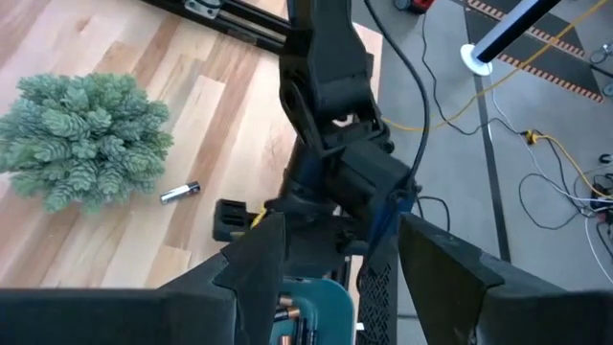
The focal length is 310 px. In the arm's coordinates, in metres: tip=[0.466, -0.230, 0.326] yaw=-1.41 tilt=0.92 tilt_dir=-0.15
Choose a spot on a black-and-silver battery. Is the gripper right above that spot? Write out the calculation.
Black-and-silver battery: at (190, 188)
Going straight down, the gripper lands at: (218, 310)
Error right in the picture ≈ -0.060 m
Error up in the picture ≈ 0.144 m
Picture right, in the arm's axes = (cos(yaw), sin(yaw)) = (cos(-1.41), sin(-1.41)) = (0.160, -0.987)
Picture up, in the arm's axes = (-sin(yaw), cos(yaw)) = (0.987, 0.160)
Move = error right × picture right + error up × picture up = -0.060 × (0.160, -0.987) + 0.144 × (0.987, 0.160) = (0.133, 0.082) m
New position = tip + move = (0.466, -0.230) + (0.133, 0.082) = (0.599, -0.148) m
Length of the move = √(0.133² + 0.082²) = 0.156 m
Lined up (within 0.02 m)? 0.156 ≥ 0.02, so no
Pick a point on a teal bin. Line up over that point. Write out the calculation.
Teal bin: at (322, 298)
Going straight down, the gripper lands at: (218, 310)
Error right in the picture ≈ 0.113 m
Error up in the picture ≈ 0.013 m
Picture right, in the arm's axes = (cos(yaw), sin(yaw)) = (cos(-1.41), sin(-1.41)) = (0.160, -0.987)
Picture up, in the arm's axes = (-sin(yaw), cos(yaw)) = (0.987, 0.160)
Move = error right × picture right + error up × picture up = 0.113 × (0.160, -0.987) + 0.013 × (0.987, 0.160) = (0.031, -0.109) m
New position = tip + move = (0.466, -0.230) + (0.031, -0.109) = (0.497, -0.339) m
Length of the move = √(0.031² + (-0.109)²) = 0.113 m
Lined up already (within 0.02 m)? 0.113 ≥ 0.02, so no
